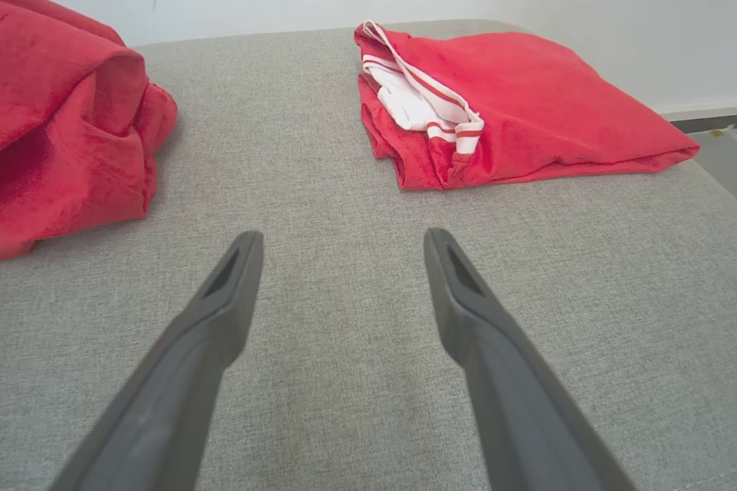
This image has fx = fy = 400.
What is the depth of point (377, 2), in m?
0.589
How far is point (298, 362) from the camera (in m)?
0.186
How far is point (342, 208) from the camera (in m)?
0.242
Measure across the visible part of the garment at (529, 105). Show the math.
True span ~ 20.7 cm
Opposite edges: (361, 105), (642, 105)
Span in pixels = 642 - 361 = 281 px
